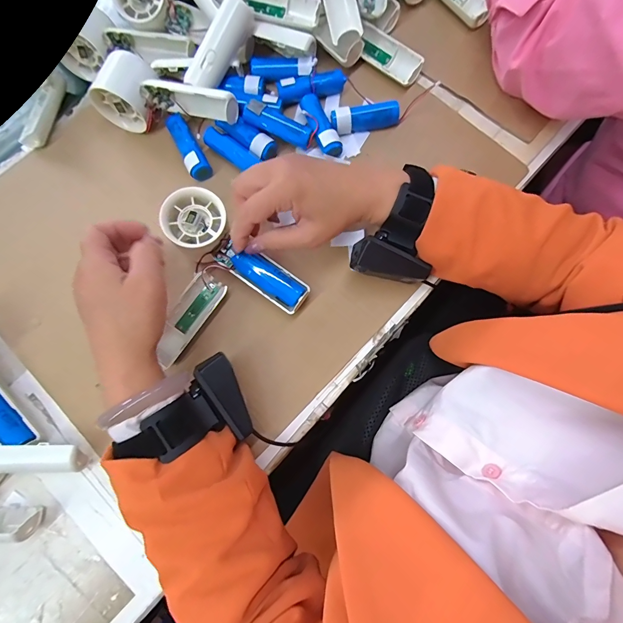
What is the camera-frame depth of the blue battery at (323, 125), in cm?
37.6
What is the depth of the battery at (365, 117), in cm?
37.8
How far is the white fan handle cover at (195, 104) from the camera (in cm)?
35.6
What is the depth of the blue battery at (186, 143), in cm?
37.6
